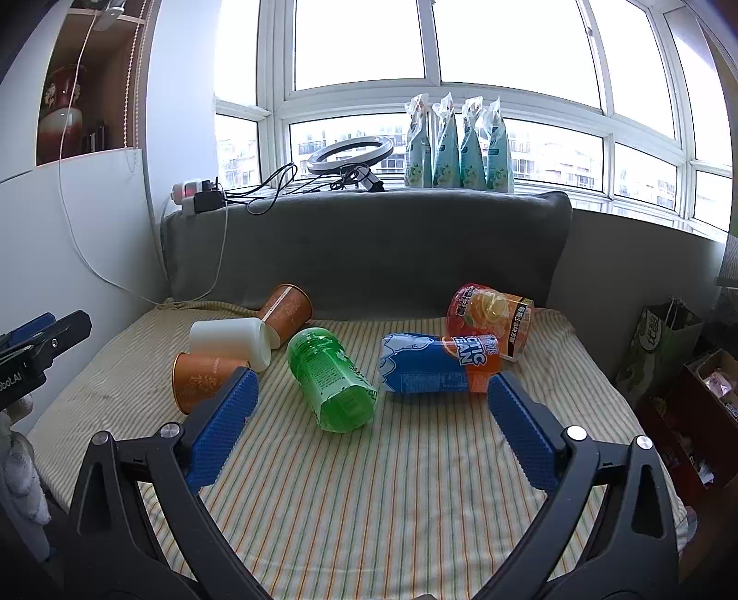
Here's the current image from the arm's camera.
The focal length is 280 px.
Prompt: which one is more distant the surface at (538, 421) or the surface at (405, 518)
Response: The surface at (405, 518)

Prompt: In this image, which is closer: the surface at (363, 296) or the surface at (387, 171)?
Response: The surface at (363, 296)

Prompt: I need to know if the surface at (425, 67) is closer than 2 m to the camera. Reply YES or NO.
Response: YES

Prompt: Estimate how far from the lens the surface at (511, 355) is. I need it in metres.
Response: 0.298 m

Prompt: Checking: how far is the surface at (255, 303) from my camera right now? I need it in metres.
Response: 0.534 m

